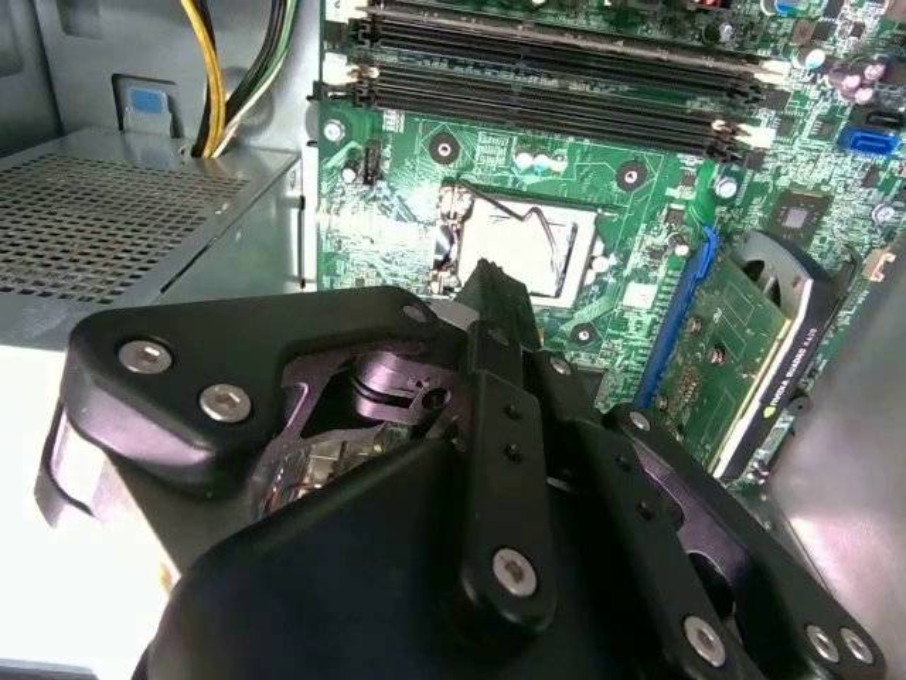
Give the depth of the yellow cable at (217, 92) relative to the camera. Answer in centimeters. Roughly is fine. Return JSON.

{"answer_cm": 19}

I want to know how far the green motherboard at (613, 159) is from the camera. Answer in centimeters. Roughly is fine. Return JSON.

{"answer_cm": 22}

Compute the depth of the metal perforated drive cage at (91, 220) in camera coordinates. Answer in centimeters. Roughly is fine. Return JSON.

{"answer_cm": 15}

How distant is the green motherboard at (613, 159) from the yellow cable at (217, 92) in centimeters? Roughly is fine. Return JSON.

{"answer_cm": 15}

